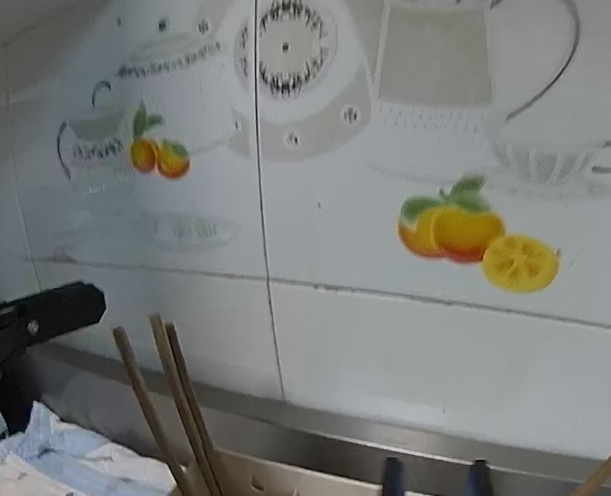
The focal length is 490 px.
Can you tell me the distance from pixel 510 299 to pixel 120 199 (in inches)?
12.77

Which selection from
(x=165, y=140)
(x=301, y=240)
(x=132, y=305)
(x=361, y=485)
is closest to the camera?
(x=361, y=485)

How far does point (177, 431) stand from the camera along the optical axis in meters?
0.436

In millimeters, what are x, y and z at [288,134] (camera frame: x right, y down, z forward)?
(-13, -75, 317)

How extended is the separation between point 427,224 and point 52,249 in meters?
0.399

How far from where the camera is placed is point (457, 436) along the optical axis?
0.332 meters

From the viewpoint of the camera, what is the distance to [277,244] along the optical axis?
348mm

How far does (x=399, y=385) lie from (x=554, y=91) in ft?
0.748

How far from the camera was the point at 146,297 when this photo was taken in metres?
0.433

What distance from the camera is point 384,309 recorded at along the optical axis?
1.068 ft

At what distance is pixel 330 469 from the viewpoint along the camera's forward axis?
0.364m

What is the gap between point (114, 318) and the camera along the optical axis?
1.540 feet

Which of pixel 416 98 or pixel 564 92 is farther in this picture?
pixel 416 98

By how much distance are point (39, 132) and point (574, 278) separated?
488 mm

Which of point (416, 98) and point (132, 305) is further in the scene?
point (132, 305)

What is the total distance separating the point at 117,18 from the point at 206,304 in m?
0.254

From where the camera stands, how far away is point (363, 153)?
0.298 m

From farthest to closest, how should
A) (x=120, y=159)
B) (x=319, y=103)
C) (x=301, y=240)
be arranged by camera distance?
(x=120, y=159), (x=301, y=240), (x=319, y=103)

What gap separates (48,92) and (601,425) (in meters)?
0.554

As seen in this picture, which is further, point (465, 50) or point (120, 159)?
point (120, 159)

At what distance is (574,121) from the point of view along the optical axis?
0.233m

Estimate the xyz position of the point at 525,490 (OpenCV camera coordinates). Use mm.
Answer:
(154, 172, 292)

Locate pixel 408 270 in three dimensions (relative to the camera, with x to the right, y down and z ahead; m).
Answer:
(0.066, 0.014, 0.308)
